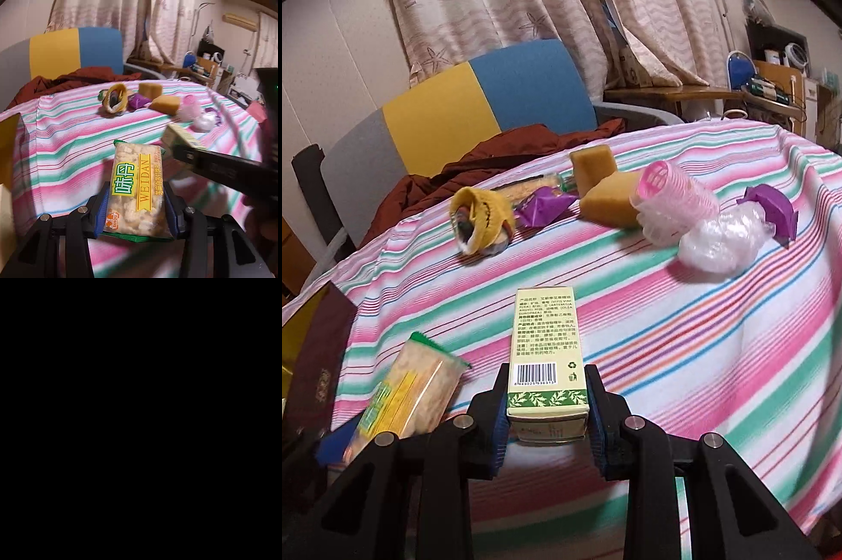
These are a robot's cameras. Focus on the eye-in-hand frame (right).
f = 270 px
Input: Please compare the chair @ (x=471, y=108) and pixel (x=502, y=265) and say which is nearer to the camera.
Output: pixel (x=502, y=265)
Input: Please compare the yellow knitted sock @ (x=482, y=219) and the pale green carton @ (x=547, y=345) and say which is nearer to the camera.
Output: the pale green carton
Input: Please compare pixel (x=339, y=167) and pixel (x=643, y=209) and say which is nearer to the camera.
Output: pixel (x=643, y=209)
